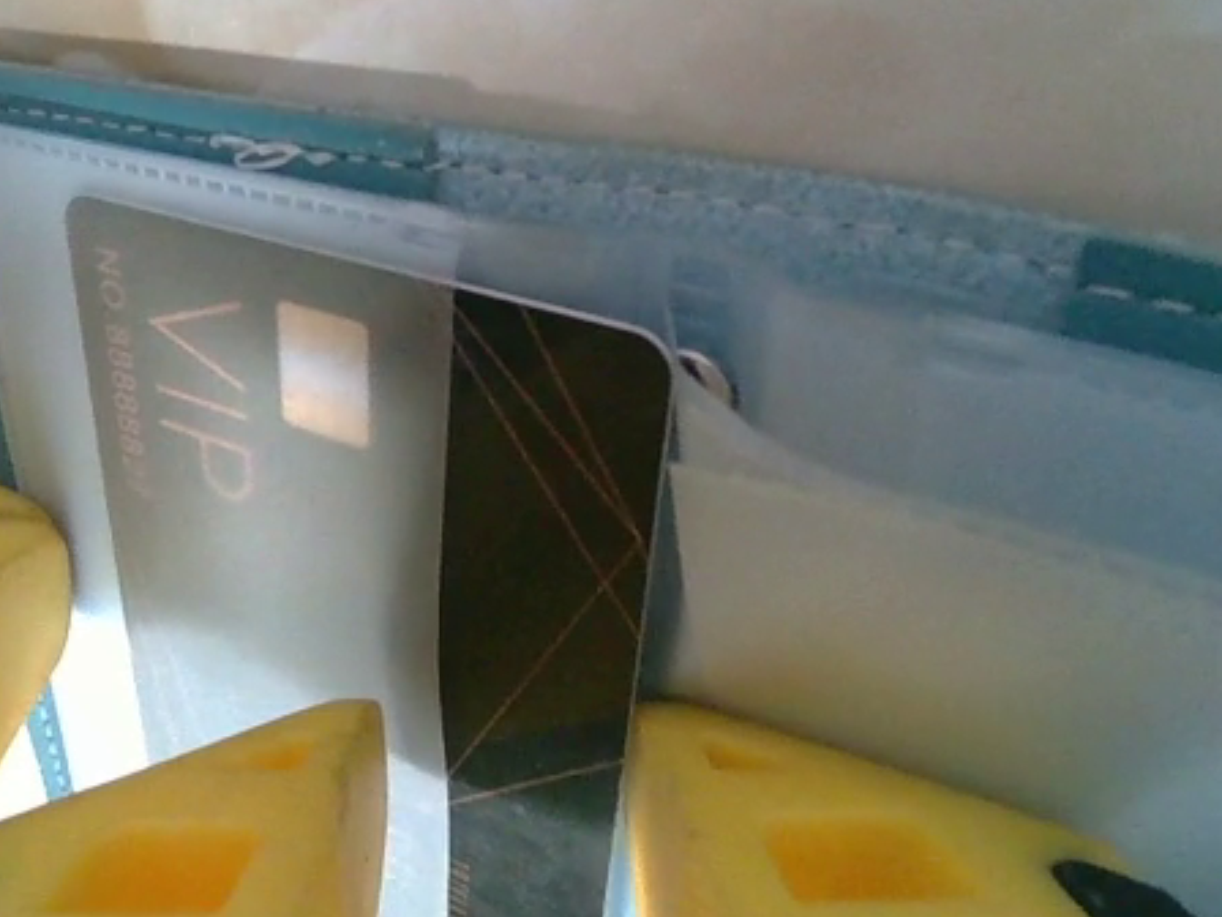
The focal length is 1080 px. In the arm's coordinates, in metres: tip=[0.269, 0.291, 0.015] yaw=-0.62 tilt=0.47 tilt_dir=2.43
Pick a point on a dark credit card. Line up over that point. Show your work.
Dark credit card: at (544, 528)
Going straight down, the gripper lands at: (512, 750)
Error right in the picture ≈ 0.002 m
Error up in the picture ≈ 0.023 m
Picture right, in the arm's axes = (cos(yaw), sin(yaw)) = (cos(-0.62), sin(-0.62)) = (0.814, -0.581)
Picture up, in the arm's axes = (-sin(yaw), cos(yaw)) = (0.581, 0.814)
Move = error right × picture right + error up × picture up = 0.002 × (0.814, -0.581) + 0.023 × (0.581, 0.814) = (0.015, 0.018) m
Target = tip + move = (0.269, 0.291) + (0.015, 0.018) = (0.284, 0.309) m
Distance to move = √(0.015² + 0.018²) = 0.023 m
Lined up before the move (within 0.02 m)? 0.023 ≥ 0.02, so no
